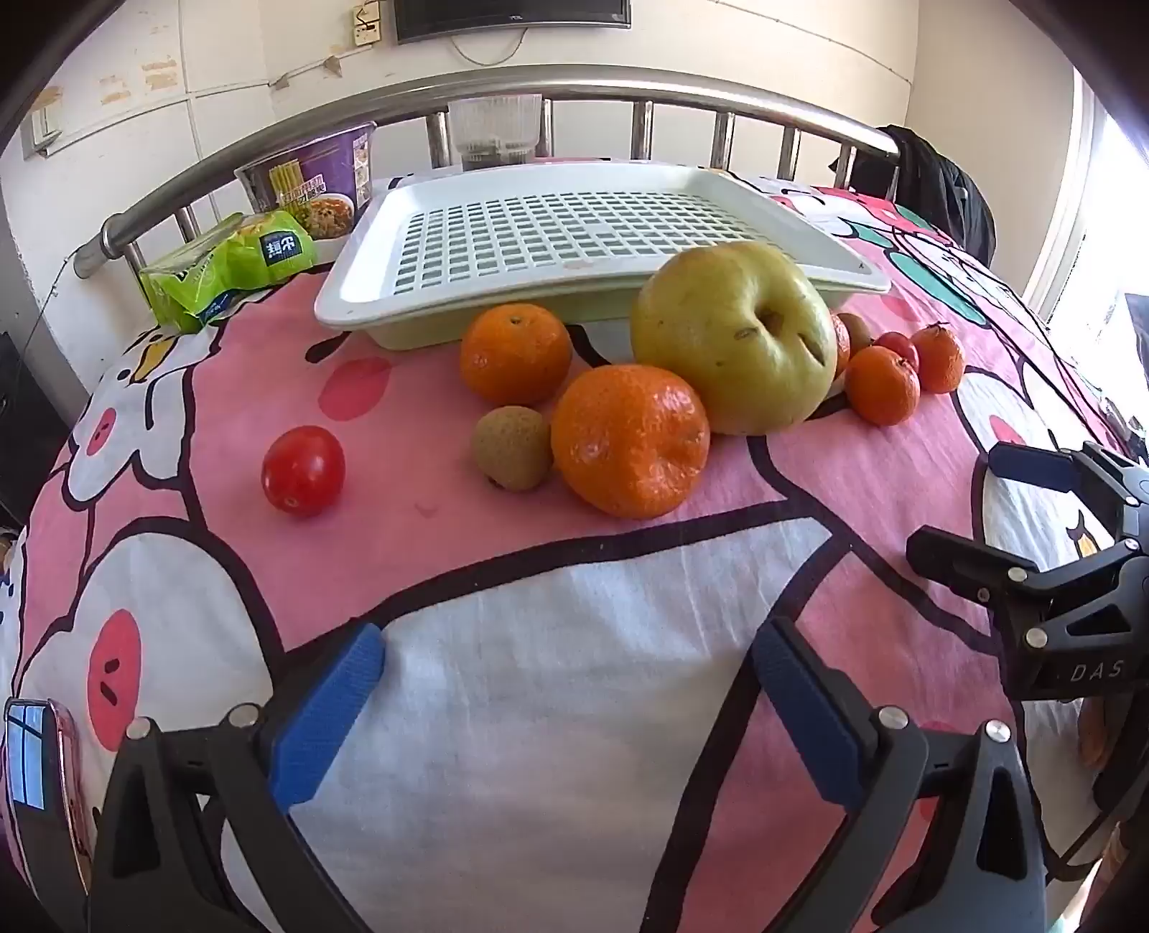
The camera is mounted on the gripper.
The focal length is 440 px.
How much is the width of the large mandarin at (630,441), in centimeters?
I'd put it at 4.5cm.

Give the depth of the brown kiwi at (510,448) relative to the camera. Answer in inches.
Maybe 5.1in.

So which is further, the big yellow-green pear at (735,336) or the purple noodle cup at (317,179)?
the purple noodle cup

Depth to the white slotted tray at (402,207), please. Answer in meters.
It's about 0.292m away.

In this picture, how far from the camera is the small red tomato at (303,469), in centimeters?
The depth is 12.1cm.

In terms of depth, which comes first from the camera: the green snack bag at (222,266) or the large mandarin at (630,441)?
The large mandarin is closer.

